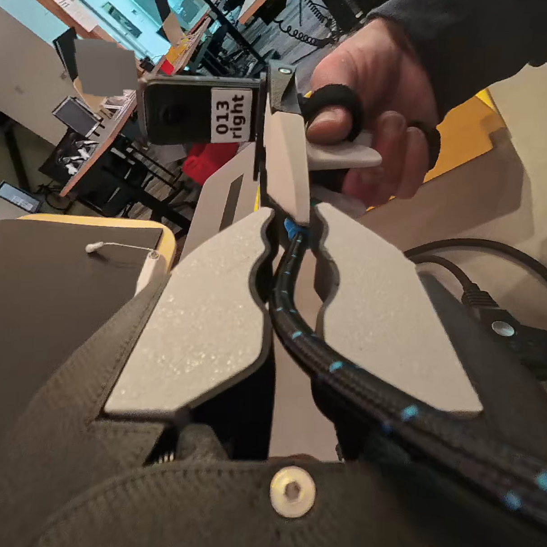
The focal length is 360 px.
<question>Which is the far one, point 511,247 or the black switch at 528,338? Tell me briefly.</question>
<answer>Point 511,247 lies farther out.</answer>
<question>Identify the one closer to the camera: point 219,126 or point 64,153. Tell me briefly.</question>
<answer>Point 219,126, by the look of it.</answer>
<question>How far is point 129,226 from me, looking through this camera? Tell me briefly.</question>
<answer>Roughly 501 millimeters.</answer>
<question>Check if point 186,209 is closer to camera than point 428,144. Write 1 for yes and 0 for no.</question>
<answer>0</answer>
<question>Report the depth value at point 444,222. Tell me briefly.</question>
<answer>It's about 381 millimeters away.</answer>
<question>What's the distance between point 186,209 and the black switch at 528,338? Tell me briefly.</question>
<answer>Straight line: 3186 millimeters.</answer>
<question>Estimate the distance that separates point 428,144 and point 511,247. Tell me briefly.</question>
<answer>It's about 152 millimeters.</answer>
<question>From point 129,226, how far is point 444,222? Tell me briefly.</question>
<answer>Roughly 398 millimeters.</answer>
